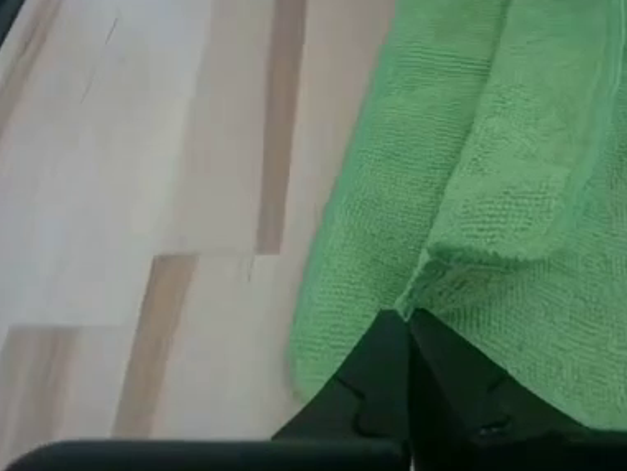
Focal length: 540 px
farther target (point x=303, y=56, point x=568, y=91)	point x=303, y=56
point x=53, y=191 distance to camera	0.203 m
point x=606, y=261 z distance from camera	0.159 m
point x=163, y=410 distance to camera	0.156 m
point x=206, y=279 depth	0.176 m
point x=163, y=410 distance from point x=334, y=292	0.060 m
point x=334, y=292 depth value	0.162 m
